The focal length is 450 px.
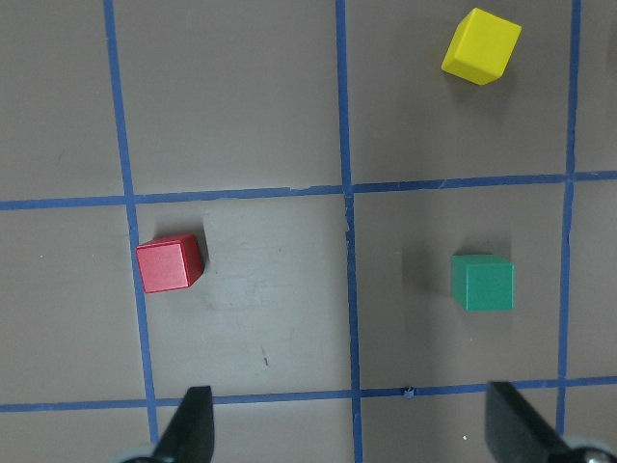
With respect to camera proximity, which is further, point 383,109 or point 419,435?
point 419,435

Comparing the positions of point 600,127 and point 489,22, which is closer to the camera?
point 489,22

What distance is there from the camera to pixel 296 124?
48.0 centimetres

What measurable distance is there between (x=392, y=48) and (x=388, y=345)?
12.92 inches

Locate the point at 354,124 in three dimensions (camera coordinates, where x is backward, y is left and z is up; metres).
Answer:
(-0.480, -0.045, 0.114)

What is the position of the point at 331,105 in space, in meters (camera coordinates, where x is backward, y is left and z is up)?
(-0.477, -0.020, 0.134)

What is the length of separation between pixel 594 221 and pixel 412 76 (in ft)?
0.848

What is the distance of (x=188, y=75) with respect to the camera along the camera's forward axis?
0.473 m

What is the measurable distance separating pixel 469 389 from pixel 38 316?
509 mm

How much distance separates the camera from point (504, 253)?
50.0 centimetres

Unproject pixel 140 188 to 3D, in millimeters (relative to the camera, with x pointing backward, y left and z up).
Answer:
(-492, 190, 46)

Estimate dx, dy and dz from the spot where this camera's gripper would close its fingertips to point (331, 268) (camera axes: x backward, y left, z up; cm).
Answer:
(-34.3, -0.9, 1.6)

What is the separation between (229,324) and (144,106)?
259 millimetres

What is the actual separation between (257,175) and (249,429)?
11.92 inches

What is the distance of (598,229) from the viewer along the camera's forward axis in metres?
0.495

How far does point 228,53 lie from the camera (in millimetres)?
469

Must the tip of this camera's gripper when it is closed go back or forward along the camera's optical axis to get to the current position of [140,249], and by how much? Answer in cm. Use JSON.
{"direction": "forward", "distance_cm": 29.0}

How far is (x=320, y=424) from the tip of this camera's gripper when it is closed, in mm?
410

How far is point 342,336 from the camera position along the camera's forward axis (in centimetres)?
51.5

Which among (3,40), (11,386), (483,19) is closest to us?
(483,19)

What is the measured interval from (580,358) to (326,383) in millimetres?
298

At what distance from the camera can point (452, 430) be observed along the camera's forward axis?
53.2 cm

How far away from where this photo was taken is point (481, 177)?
0.488m

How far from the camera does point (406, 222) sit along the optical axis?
0.495 metres

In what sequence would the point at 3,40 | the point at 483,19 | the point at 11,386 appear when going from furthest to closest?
the point at 11,386
the point at 3,40
the point at 483,19

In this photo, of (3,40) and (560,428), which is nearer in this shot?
(3,40)

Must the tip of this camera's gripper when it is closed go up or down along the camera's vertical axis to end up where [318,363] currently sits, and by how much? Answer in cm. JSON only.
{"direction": "down", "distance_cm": 9.6}
